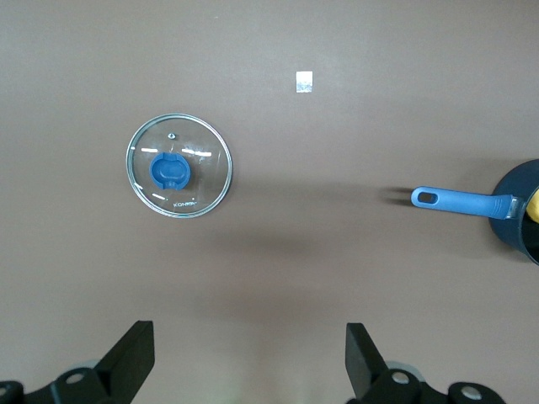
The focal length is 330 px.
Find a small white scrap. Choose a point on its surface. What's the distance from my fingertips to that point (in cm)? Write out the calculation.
Where the fingertips would meet: at (251, 329), depth: about 16.4 cm
Small white scrap: at (306, 82), depth: about 50.3 cm
Forward = object depth - fingertip depth = 50.3 - 16.4 = 33.9 cm
Right of the fingertips: about 6.3 cm
Down from the fingertips: about -25.3 cm
Total distance = sqrt(forward^2 + right^2 + down^2) = sqrt(33.9^2 + 6.3^2 + (-25.3)^2) = 42.8 cm
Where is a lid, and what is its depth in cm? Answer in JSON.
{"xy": [178, 165], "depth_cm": 49.1}
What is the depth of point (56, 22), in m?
0.483
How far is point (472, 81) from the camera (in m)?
0.501
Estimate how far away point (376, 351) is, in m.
0.123
